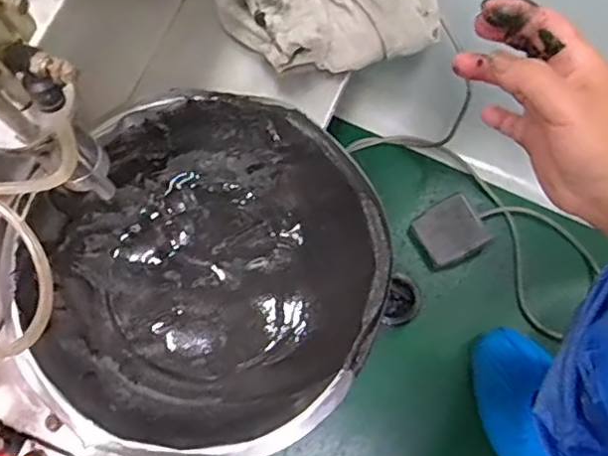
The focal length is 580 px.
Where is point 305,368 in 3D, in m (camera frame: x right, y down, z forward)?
(0.001, 0.100, 0.416)

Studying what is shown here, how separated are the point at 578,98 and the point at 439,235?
473mm

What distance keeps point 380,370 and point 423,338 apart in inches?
2.87

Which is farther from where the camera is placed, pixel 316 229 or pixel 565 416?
pixel 565 416

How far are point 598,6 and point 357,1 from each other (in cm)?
39.5

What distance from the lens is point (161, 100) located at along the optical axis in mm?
434

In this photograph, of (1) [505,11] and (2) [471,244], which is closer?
(1) [505,11]

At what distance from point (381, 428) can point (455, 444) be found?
100 mm

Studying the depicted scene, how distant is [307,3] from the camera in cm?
48.4

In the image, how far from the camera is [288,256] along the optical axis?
460 mm

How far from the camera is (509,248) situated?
2.587 feet

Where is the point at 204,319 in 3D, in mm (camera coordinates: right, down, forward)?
(-78, 71, 454)

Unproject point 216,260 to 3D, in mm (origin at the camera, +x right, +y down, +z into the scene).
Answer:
(-70, 26, 467)

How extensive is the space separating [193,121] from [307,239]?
130 mm

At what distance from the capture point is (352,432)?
2.425 feet

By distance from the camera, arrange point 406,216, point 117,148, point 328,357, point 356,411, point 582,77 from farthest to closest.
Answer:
point 406,216 → point 356,411 → point 117,148 → point 328,357 → point 582,77

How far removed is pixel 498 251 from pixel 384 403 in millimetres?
253

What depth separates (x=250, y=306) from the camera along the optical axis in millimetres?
456

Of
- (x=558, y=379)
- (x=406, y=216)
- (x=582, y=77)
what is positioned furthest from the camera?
(x=406, y=216)

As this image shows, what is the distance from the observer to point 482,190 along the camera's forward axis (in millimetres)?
810

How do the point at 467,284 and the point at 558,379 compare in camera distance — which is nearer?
the point at 558,379

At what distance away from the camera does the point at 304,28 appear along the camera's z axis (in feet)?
1.555

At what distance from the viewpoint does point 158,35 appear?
0.551m
